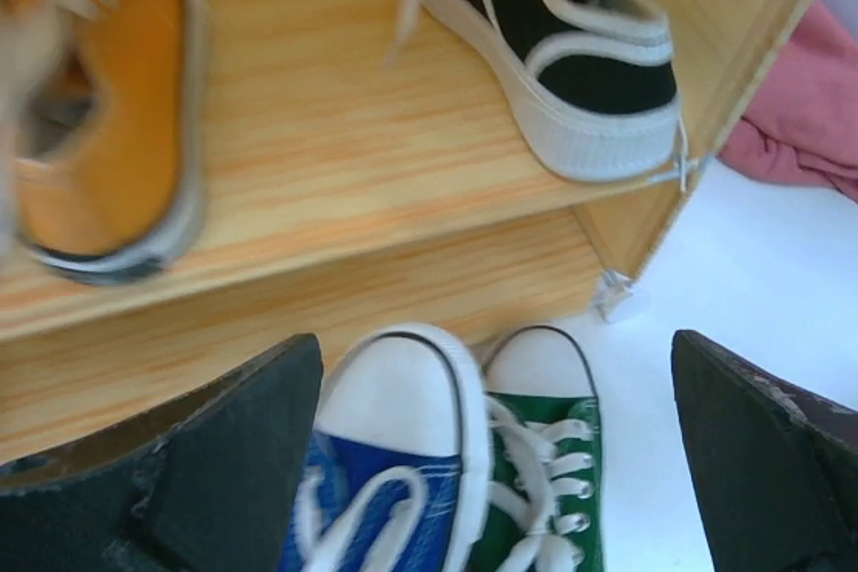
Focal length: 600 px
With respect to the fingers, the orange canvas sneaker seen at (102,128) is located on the left.
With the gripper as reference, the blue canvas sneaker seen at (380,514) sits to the left.
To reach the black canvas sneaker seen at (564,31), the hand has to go right.
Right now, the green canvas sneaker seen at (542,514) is 19.3 cm from the gripper tips.
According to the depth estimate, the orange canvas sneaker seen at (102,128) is 23.3 cm from the camera.
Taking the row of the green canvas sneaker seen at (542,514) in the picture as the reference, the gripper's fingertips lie above it.
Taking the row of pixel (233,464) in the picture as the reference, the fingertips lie above it.
